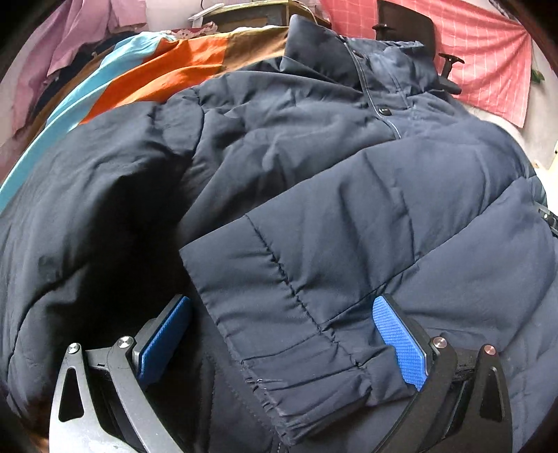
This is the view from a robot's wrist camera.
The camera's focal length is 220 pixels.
What's the depth to the dark navy padded jacket at (314, 146)? No need to be exact. 0.15 metres
How much distance separates the camera from the surface at (252, 363)? No need to be exact. 0.09 metres
Camera-to-surface at (292, 105) range? No need to be exact. 0.18 metres
